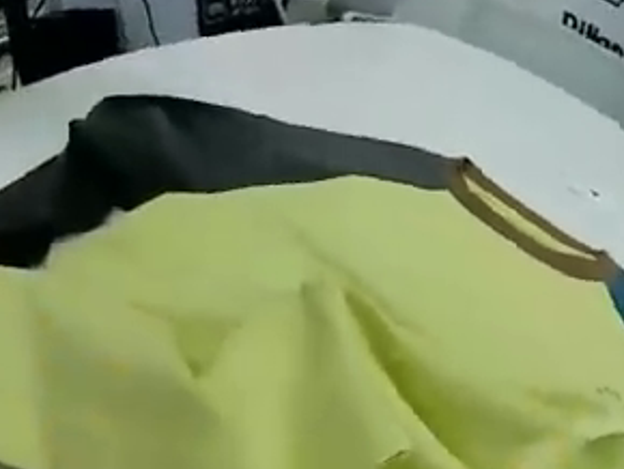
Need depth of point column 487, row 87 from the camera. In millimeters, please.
approx. 601 mm
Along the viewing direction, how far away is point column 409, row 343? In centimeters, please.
approx. 15.9 cm
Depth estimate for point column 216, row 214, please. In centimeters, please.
approx. 22.2 cm
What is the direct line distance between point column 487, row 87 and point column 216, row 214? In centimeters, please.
approx. 53.0 cm
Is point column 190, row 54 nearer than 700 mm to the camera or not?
yes
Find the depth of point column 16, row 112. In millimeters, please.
approx. 333 mm
